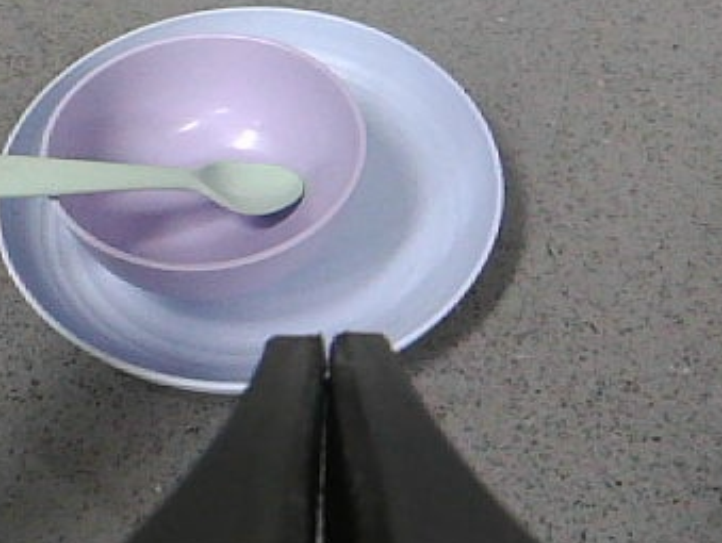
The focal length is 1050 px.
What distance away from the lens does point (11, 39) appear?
0.538 m

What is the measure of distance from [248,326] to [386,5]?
23.1 cm

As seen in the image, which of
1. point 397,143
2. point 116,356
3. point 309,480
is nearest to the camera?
point 309,480

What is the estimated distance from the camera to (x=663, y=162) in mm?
501

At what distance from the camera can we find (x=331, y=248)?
44.4 centimetres

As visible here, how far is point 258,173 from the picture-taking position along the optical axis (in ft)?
1.494

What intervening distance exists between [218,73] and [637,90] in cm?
21.0

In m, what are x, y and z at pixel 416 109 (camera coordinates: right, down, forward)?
(0.025, -0.074, 0.488)

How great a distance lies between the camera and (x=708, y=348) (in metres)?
0.437

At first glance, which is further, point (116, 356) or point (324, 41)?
point (324, 41)

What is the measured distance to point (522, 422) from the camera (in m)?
0.413

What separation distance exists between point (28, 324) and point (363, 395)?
35.5 centimetres

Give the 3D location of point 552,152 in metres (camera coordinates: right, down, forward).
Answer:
(0.089, -0.056, 0.503)

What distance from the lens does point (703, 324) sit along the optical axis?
444 mm

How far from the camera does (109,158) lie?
45.6 cm

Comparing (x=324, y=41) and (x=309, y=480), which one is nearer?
(x=309, y=480)

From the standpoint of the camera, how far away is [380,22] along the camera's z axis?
1.837 feet

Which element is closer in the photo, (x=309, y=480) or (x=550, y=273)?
(x=309, y=480)

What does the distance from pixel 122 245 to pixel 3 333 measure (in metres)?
0.059

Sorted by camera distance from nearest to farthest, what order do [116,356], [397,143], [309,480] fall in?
[309,480], [116,356], [397,143]

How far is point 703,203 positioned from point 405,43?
0.502 ft

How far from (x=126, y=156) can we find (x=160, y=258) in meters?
0.058

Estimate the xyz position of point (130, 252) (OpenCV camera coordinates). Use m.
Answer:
(-0.092, -0.008, 0.426)
